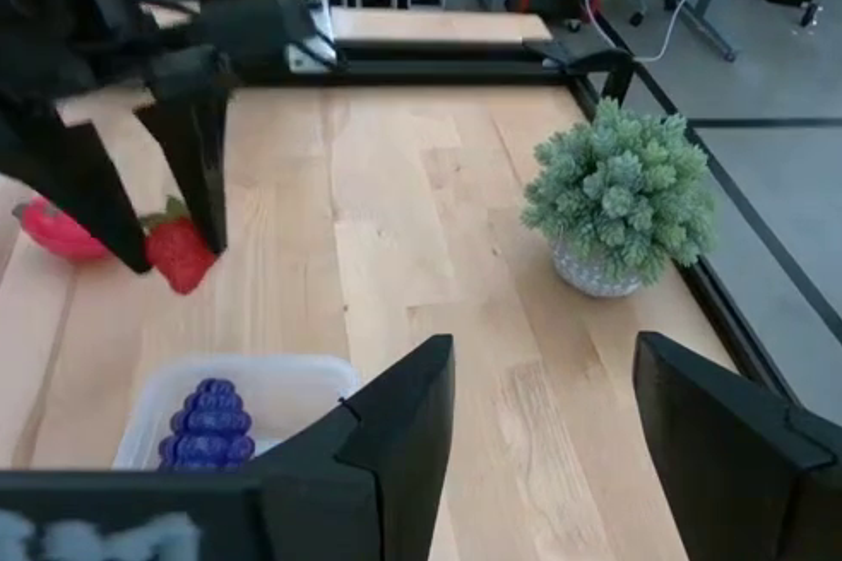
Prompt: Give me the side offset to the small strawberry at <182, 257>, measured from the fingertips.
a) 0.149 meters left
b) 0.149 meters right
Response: a)

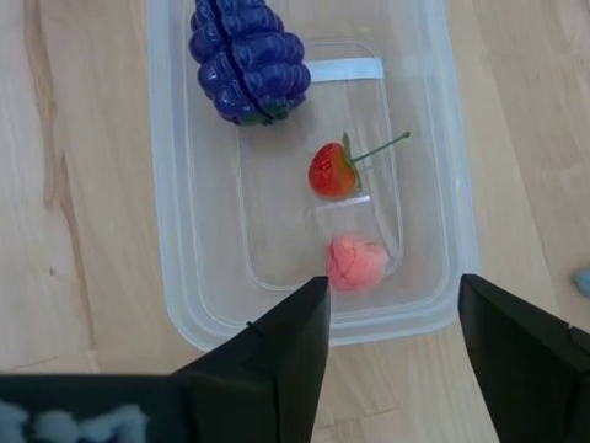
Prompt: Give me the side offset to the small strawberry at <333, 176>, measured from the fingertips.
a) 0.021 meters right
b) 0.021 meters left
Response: b)

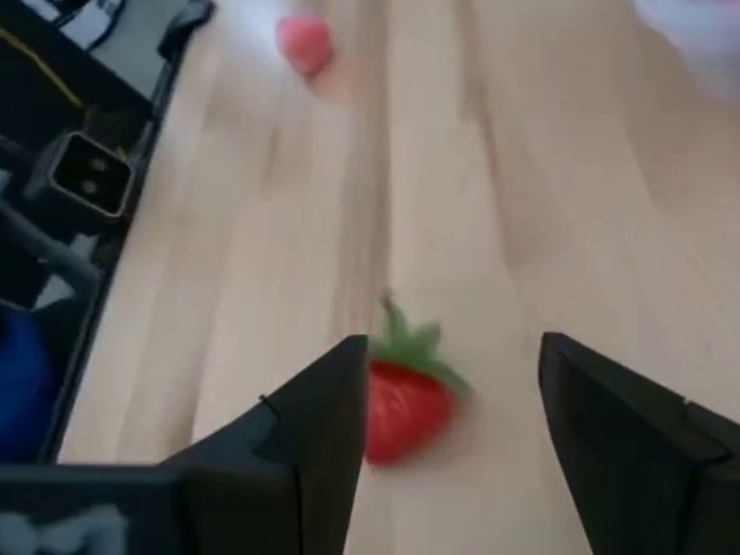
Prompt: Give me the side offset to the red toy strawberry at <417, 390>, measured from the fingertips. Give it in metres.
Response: 0.007 meters left

